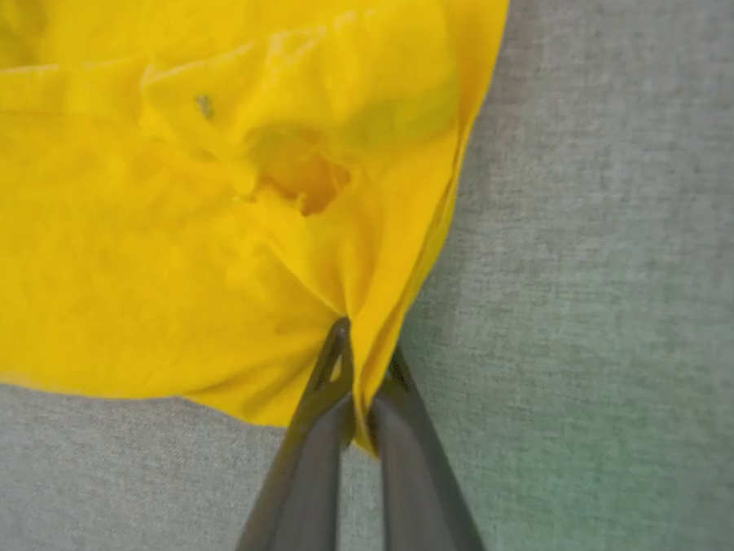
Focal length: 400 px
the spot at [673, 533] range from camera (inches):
3.3
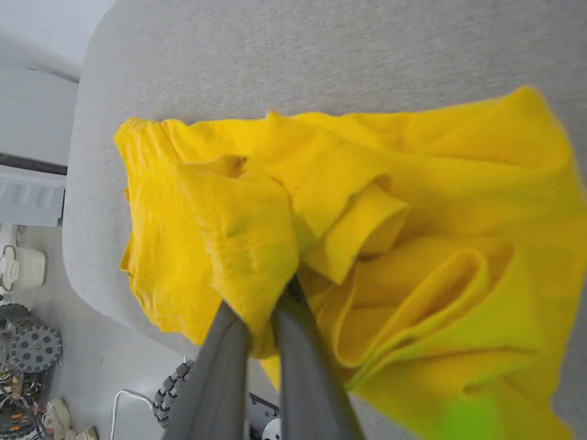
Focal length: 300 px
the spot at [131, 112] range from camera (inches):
13.2
